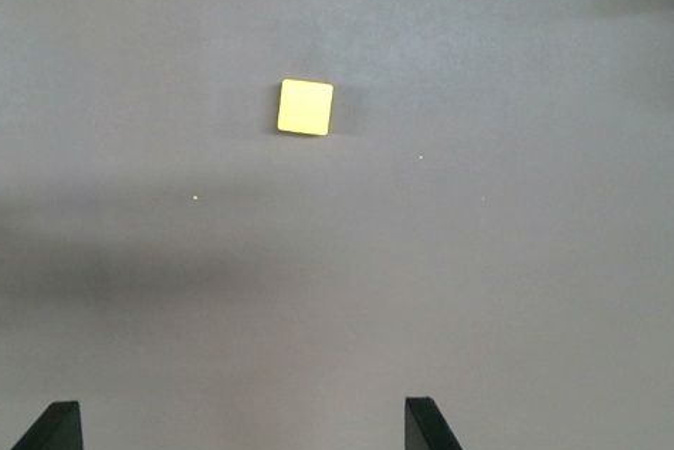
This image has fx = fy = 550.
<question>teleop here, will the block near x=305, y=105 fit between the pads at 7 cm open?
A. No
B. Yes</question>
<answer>B</answer>
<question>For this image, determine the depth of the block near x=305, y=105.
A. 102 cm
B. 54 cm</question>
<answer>B</answer>
